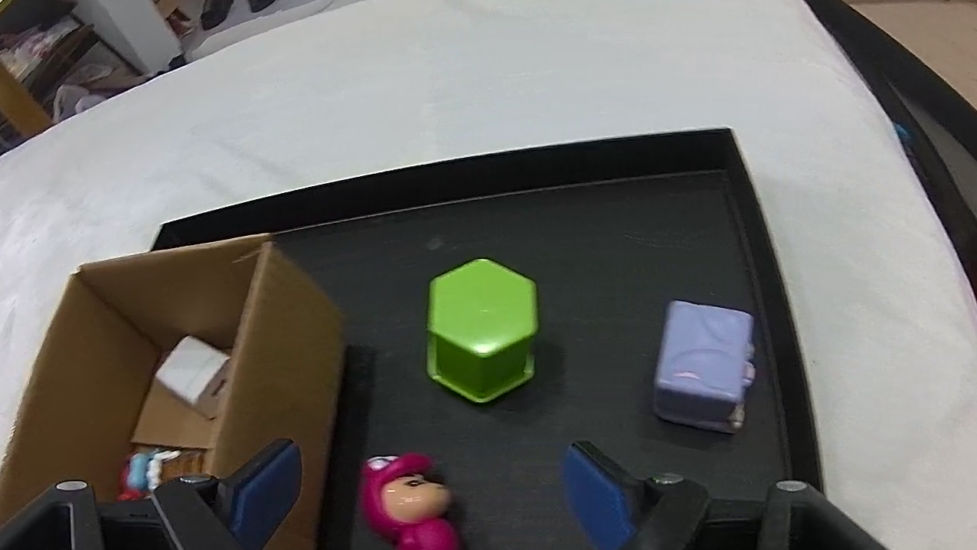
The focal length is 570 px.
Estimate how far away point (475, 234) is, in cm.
34.8
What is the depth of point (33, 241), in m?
0.574
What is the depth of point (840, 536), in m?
0.065
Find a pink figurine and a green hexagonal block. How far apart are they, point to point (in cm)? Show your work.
Pink figurine: at (404, 508), depth ≈ 23.9 cm
Green hexagonal block: at (481, 307), depth ≈ 25.7 cm
Offset across the image ≈ 9.4 cm
Depth offset = 25.7 − 23.9 = 1.8 cm
Straight-line distance = √(offset across the image² + depth offset²) = √(9.4² + 1.8²) = 9.6 cm
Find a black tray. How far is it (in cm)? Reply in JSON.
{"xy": [621, 227], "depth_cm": 31.7}
